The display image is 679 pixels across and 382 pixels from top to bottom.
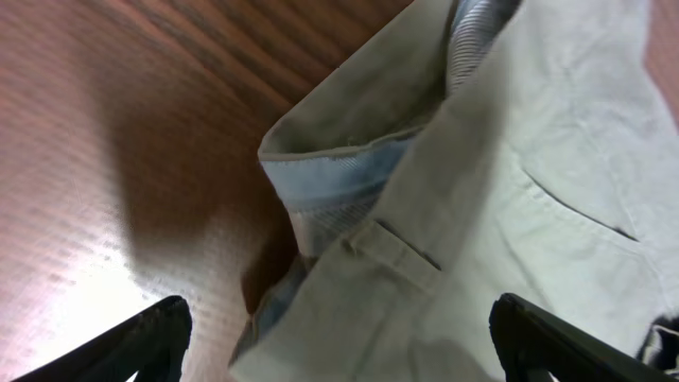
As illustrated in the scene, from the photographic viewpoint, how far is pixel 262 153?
12.3 centimetres

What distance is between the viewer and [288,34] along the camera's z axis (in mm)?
135

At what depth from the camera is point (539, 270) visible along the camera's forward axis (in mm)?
199

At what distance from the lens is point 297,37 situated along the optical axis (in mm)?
136

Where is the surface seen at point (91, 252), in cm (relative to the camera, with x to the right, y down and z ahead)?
(-8.9, 2.2, 12.1)

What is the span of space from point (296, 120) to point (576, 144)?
166mm

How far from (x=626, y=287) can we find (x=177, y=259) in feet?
0.918

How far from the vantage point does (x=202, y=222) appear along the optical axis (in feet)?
0.439

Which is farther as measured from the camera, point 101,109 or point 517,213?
point 517,213

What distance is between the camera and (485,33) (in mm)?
161

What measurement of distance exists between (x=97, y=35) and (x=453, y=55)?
0.458 ft

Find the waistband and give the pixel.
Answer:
(350,175)

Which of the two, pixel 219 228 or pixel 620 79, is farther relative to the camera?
pixel 620 79

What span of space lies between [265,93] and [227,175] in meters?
0.035

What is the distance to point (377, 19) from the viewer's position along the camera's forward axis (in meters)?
0.147

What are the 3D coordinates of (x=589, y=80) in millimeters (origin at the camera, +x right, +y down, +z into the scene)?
(141, -63, 194)

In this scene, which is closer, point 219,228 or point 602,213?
point 219,228

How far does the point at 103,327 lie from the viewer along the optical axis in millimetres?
126
